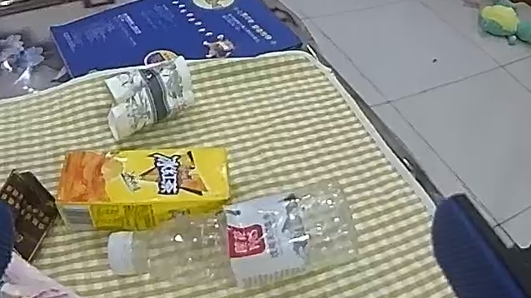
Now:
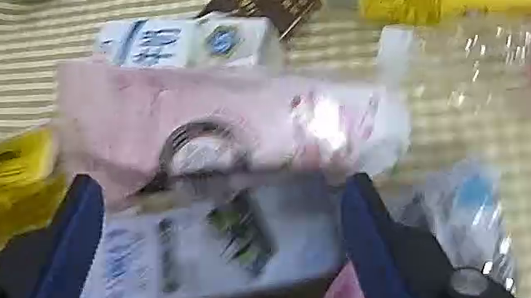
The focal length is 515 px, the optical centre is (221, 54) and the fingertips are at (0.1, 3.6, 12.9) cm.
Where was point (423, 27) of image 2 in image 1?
[141, 230]
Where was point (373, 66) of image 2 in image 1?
[106, 264]
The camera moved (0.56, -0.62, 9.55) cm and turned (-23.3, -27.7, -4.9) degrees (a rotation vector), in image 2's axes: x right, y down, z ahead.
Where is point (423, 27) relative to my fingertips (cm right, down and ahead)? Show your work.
Same point in image 1: (141, 230)
Lens distortion: too large to triangulate
Estimated depth ≈ 29.0 cm
Right of the camera ≈ 12.0 cm
Down from the camera ≈ -1.6 cm
From the fingertips = (right, down, depth) - fingertips = (12.0, -1.6, 29.0) - (0.1, 3.6, 12.9) = (11.9, -5.2, 16.1) cm
Between the fingers? no
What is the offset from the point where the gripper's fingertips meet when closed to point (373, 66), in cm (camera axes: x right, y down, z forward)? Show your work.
Same point in image 1: (106, 264)
Lens distortion: too large to triangulate
Estimated depth ≈ 28.6 cm
Right of the camera ≈ 8.7 cm
Down from the camera ≈ 0.7 cm
From the fingertips = (right, down, depth) - fingertips = (8.7, 0.7, 28.6) - (0.1, 3.6, 12.9) = (8.6, -2.9, 15.7) cm
Between the fingers? no
